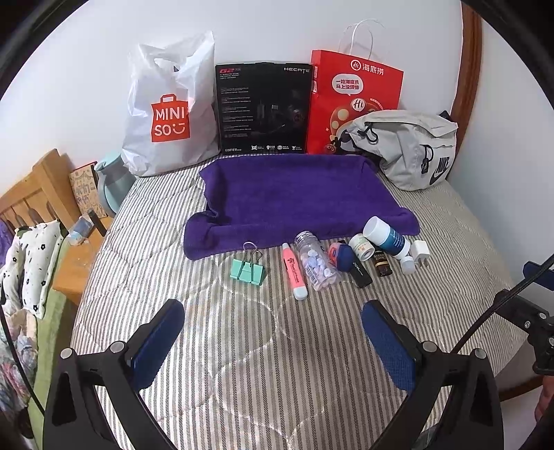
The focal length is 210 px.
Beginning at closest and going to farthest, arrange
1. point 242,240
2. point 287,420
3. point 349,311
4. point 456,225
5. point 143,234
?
point 287,420 → point 349,311 → point 242,240 → point 143,234 → point 456,225

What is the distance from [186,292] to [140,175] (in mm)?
359

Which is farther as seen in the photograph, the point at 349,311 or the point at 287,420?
the point at 349,311

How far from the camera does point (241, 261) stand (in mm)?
280

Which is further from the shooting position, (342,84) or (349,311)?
(342,84)

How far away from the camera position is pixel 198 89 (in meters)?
0.33

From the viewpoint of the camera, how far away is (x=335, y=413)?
16.6cm

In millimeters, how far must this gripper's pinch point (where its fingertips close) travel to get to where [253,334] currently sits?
127

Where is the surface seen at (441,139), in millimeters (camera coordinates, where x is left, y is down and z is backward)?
(-444, -266, -385)

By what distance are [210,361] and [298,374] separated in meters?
0.10

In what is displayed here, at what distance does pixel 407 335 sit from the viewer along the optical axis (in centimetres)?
7.1

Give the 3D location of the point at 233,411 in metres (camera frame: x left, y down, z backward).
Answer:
(0.043, 0.182, -0.168)

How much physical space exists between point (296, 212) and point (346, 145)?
0.26m

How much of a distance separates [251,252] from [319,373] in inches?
7.48

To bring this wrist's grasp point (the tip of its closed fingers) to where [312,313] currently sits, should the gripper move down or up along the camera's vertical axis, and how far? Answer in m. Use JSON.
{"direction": "down", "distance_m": 0.056}

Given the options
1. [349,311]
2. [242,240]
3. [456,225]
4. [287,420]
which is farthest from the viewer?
[456,225]

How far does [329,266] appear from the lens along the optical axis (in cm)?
26.6

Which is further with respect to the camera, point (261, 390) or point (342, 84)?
point (342, 84)

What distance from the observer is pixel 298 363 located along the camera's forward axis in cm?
20.7

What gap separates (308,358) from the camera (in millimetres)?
211

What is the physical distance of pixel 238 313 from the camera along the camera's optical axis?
24.7 cm

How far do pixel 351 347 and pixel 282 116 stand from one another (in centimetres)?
47.1

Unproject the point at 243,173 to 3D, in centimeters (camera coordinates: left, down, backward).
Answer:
(6.2, -13.7, -42.3)

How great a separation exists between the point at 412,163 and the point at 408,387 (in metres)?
0.46

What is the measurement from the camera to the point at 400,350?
66mm

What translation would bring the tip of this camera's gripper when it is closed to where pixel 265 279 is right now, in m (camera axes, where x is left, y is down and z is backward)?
(0.012, 0.018, -0.151)

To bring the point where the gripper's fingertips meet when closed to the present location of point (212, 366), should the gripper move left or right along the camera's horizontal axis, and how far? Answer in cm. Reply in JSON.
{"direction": "left", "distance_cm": 6.9}
